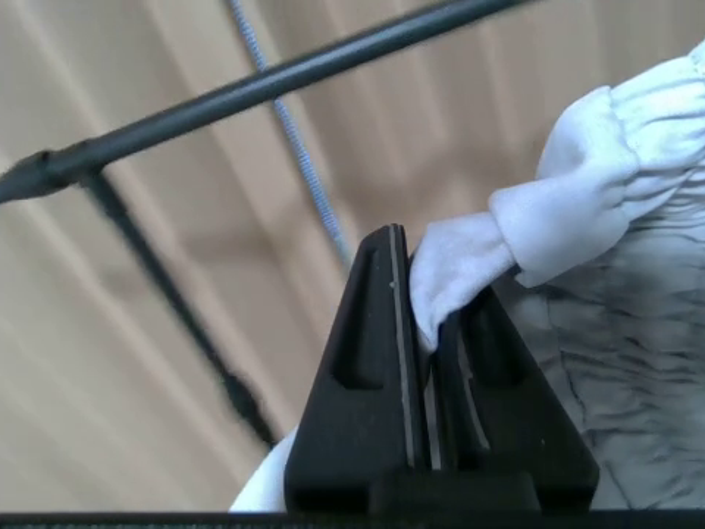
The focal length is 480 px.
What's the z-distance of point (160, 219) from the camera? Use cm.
approximately 67.2cm
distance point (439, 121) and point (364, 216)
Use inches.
approximately 6.3in
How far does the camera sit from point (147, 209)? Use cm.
approximately 66.4cm
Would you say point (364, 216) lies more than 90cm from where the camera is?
nope
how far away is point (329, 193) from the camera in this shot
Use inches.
approximately 24.3in
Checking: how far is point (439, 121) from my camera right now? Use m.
approximately 0.539m
